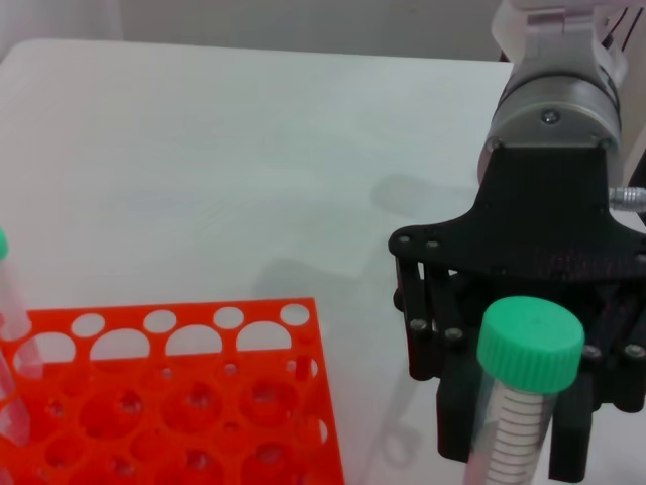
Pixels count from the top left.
* **rack pixel:** (202, 403)
